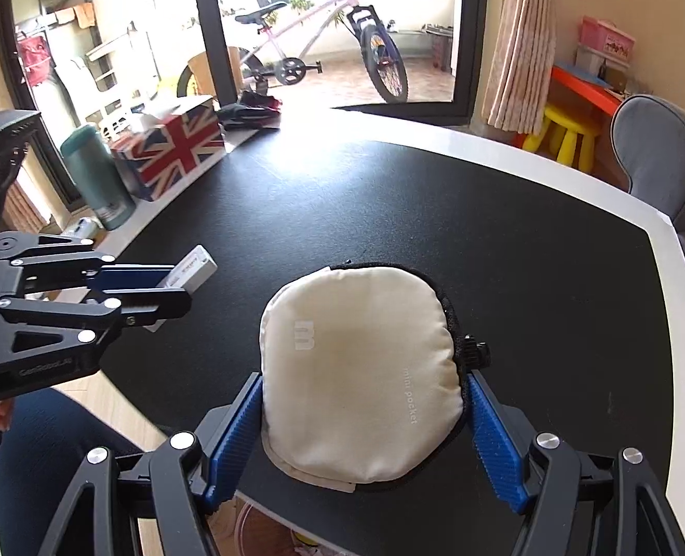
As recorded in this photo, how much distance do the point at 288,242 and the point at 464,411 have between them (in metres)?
0.254

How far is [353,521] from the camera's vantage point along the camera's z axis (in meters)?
0.157

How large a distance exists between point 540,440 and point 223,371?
226 millimetres

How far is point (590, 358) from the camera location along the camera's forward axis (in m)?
0.203

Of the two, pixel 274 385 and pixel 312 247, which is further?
pixel 312 247

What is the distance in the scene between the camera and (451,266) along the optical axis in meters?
0.279

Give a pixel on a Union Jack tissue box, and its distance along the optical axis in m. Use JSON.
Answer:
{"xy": [176, 149], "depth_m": 0.404}

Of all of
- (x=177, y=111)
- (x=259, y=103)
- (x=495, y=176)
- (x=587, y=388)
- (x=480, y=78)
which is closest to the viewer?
(x=587, y=388)

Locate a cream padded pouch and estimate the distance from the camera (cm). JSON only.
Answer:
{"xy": [360, 375], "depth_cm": 10.3}

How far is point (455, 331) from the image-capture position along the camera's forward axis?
110 millimetres

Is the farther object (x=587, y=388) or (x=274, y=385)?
(x=587, y=388)

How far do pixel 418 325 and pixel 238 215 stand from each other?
0.989ft

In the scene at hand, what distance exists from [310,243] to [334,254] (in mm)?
29

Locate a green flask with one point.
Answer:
(98, 178)

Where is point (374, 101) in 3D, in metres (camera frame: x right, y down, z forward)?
(0.162, -0.974, 1.562)

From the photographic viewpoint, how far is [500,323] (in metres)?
0.236

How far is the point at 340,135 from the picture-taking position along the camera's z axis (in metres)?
0.460

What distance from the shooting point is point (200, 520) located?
4.8 cm

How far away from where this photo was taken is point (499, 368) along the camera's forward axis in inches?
8.34

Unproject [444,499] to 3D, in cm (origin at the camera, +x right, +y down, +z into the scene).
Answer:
(6.3, 14.0, 15.9)
